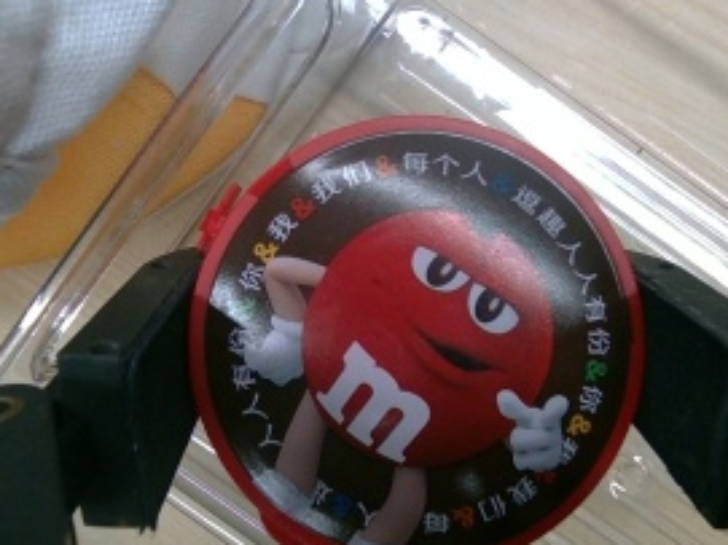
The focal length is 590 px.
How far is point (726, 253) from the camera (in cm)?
16.3
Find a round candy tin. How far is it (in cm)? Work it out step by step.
Pixel: (415, 339)
Edge pixels: (192, 340), (640, 340)
Apparent size = 640 − 192 = 448 px
Physical size ≈ 5.5 cm
Depth = focal length × physical size ÷ apparent size = 590 × 5.5 ÷ 448 = 7.2 cm
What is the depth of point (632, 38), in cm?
16.4
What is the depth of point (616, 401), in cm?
7.0
